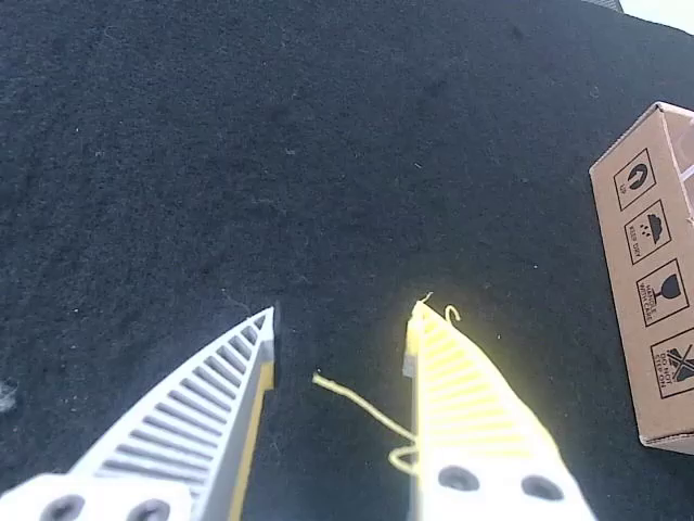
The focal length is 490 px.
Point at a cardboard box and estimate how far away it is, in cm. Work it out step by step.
Pixel: (642, 185)
Opposite edges: (641, 116), (641, 442)
Size in pixels = 442 − 116 = 326 px
Actual size ≈ 15.3 cm
Depth = focal length × actual size / size in pixels = 490 × 15.3 / 326 = 23.0 cm
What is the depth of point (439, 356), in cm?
11.4
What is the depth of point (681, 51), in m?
0.372
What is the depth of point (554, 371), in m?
0.214
